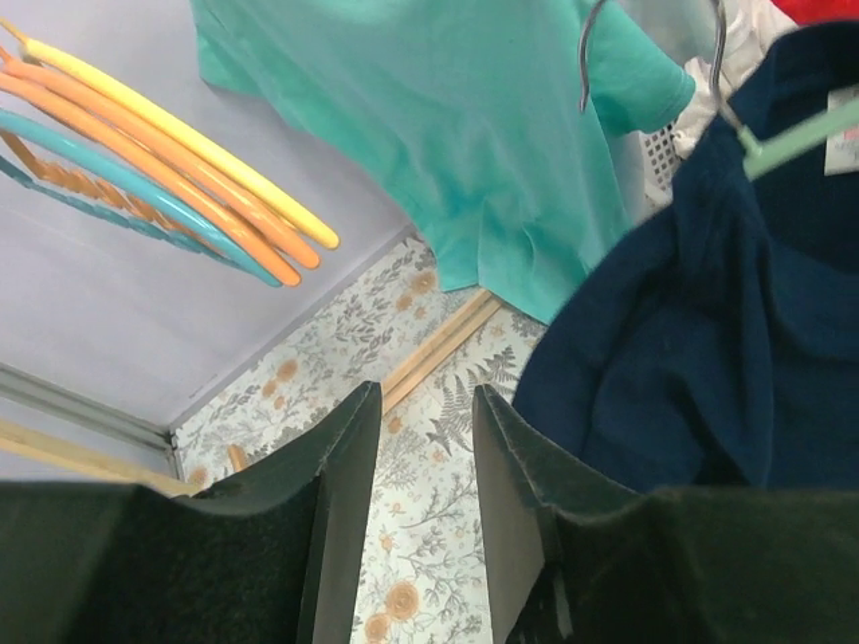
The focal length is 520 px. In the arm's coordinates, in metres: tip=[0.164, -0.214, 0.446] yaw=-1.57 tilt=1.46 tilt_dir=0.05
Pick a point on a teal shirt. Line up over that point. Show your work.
Teal shirt: at (448, 97)
Spot straight below the gripper: (619, 582)
Offset right in the picture ≈ -0.036 m
Offset up in the picture ≈ 0.346 m
Picture right, in the arm's axes = (cos(yaw), sin(yaw)) = (cos(-1.57), sin(-1.57)) = (0.001, -1.000)
Picture up, in the arm's axes = (-sin(yaw), cos(yaw)) = (1.000, 0.001)
Move = offset right × picture right + offset up × picture up = -0.036 × (0.001, -1.000) + 0.346 × (1.000, 0.001) = (0.346, 0.036) m
Target = tip + move = (0.164, -0.214) + (0.346, 0.036) = (0.510, -0.178) m
Length of the move = √(0.346² + 0.036²) = 0.348 m
Lined up already (within 0.02 m)? 0.348 ≥ 0.02, so no
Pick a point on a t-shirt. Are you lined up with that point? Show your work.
T-shirt: at (699, 362)
Spot straight below the gripper: (619, 582)
Offset right in the picture ≈ 0.084 m
Offset up in the picture ≈ 0.043 m
Picture right, in the arm's axes = (cos(yaw), sin(yaw)) = (cos(-1.57), sin(-1.57)) = (0.001, -1.000)
Picture up, in the arm's axes = (-sin(yaw), cos(yaw)) = (1.000, 0.001)
Move = offset right × picture right + offset up × picture up = 0.084 × (0.001, -1.000) + 0.043 × (1.000, 0.001) = (0.043, -0.084) m
Target = tip + move = (0.164, -0.214) + (0.043, -0.084) = (0.207, -0.298) m
Length of the move = √(0.043² + (-0.084)²) = 0.094 m
Lined up (within 0.02 m)? 0.094 ≥ 0.02, so no
